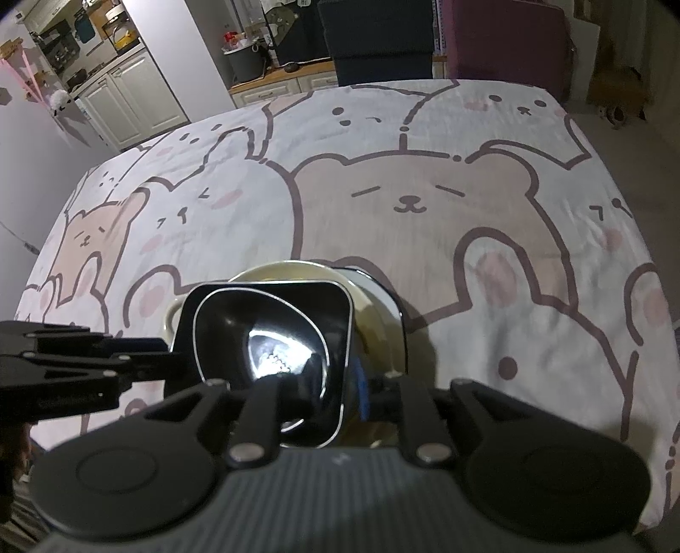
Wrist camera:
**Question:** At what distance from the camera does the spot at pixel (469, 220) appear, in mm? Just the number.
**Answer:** 321

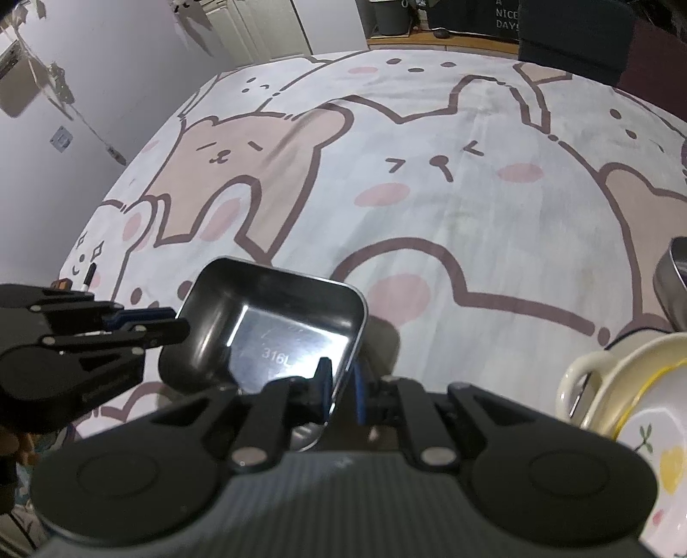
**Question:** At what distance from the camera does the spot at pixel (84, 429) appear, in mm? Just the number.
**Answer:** 252

